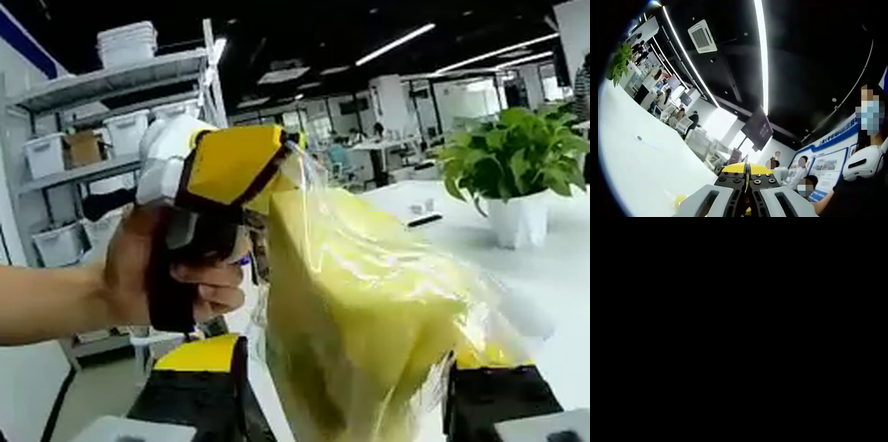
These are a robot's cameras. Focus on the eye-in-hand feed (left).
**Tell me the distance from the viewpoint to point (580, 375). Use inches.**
12

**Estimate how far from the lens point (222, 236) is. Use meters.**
0.21

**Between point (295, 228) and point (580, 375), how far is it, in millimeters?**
441

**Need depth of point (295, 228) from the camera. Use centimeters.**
11

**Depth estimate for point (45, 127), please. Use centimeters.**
248

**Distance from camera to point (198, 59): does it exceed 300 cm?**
No.

